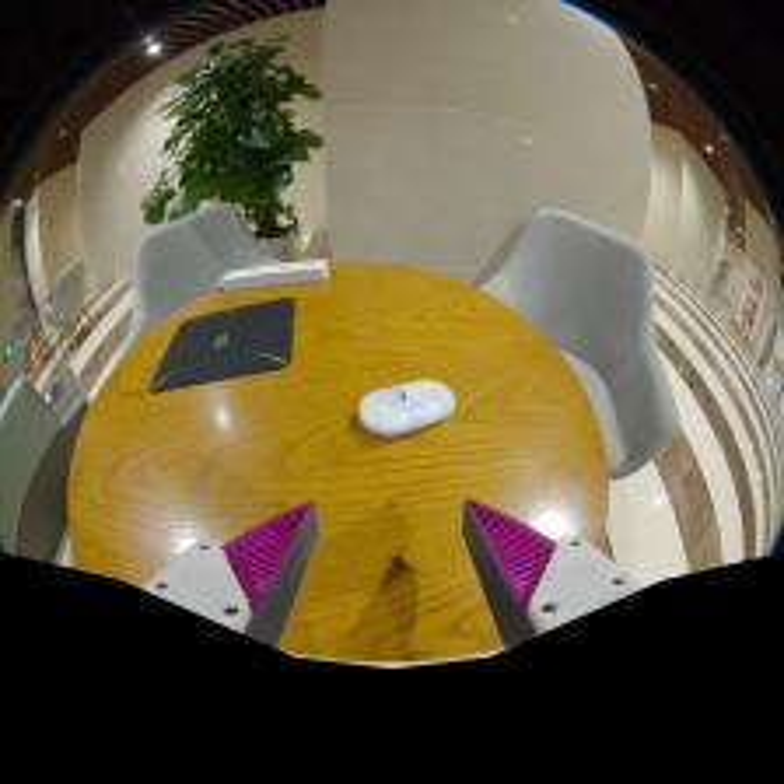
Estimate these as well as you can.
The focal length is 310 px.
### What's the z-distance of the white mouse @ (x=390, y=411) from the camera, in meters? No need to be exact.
0.31

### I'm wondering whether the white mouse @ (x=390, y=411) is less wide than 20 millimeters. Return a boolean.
false

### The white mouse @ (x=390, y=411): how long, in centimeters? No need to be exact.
10

